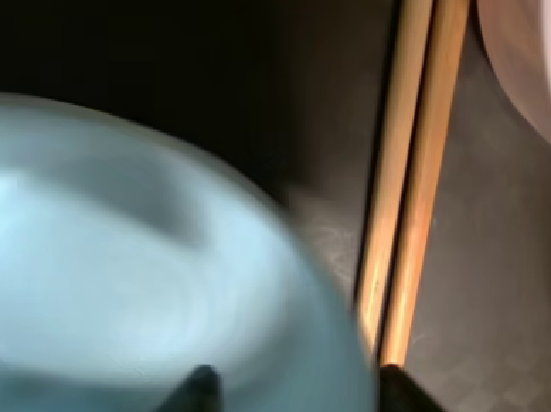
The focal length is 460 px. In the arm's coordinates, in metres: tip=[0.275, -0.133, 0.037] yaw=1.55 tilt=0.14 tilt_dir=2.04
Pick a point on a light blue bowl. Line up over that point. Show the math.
Light blue bowl: pixel (70, 262)
Spot straight below the gripper: (276, 313)
Error right in the image ≈ -0.051 m
Error up in the image ≈ 0.015 m
Image right, in the arm's axes = (cos(yaw), sin(yaw)) = (cos(1.55), sin(1.55)) = (0.021, 1.000)
Image up, in the arm's axes = (-sin(yaw), cos(yaw)) = (-1.000, 0.021)
Move = error right × image right + error up × image up = -0.051 × (0.021, 1.000) + 0.015 × (-1.000, 0.021) = (-0.016, -0.051) m
New position = tip + move = (0.275, -0.133) + (-0.016, -0.051) = (0.259, -0.184) m
Distance to move = √((-0.016)² + (-0.051)²) = 0.053 m
Lined up to begin with (within 0.02 m)? 0.053 ≥ 0.02, so no
